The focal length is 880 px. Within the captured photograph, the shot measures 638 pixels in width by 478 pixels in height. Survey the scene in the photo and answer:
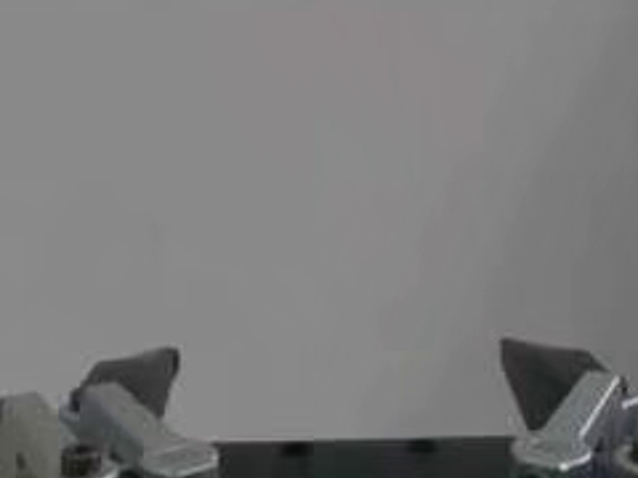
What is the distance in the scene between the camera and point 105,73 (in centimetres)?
49.3

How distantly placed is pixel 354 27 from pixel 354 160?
8.1cm

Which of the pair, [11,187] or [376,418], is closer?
[11,187]

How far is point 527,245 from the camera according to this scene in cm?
56.7

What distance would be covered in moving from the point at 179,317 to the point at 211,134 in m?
0.108

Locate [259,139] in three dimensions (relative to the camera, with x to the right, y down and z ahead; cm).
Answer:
(-3.5, -6.0, 51.9)

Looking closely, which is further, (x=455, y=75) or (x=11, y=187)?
(x=455, y=75)

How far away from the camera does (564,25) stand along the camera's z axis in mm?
565

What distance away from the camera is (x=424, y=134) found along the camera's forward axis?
545 millimetres

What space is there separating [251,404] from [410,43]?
0.789ft

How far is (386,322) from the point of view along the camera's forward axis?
547 millimetres

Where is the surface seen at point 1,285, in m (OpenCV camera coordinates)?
(-0.176, 0.025, 0.489)

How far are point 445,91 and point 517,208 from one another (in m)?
0.089

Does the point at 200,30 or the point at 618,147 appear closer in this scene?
the point at 200,30

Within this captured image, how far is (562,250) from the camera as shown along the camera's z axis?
57.3 cm

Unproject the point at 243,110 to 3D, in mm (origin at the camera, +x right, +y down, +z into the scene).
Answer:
(-45, -77, 515)

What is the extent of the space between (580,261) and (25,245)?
347 mm

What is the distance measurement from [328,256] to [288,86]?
0.105 m

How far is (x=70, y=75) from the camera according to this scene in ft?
1.603

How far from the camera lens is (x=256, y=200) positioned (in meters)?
0.521

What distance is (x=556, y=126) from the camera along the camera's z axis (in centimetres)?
56.7
